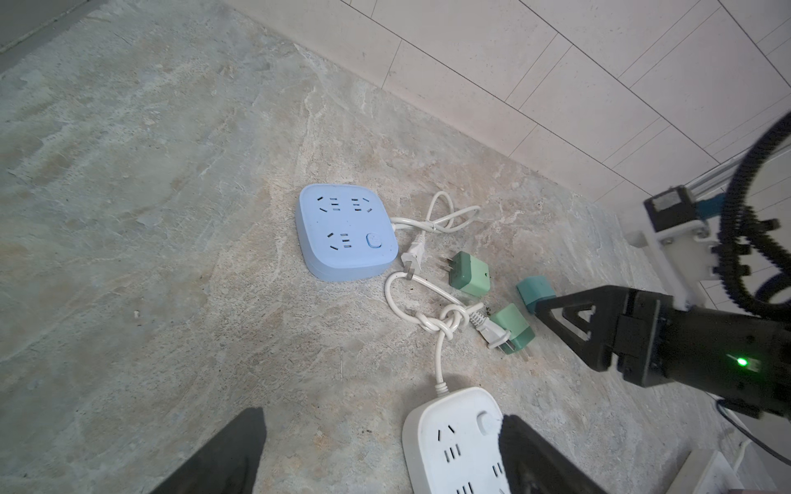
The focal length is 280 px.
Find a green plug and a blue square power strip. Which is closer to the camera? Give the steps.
Green plug: pixel (468, 275), depth ~ 33.5 cm
Blue square power strip: pixel (344, 229), depth ~ 27.8 cm
Compare the depths: 27.8 < 33.5
Closer to the camera: blue square power strip
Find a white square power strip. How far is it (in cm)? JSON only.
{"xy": [451, 427], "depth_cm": 23.1}
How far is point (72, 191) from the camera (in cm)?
21.8
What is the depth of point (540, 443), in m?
0.077
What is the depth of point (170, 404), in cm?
18.5
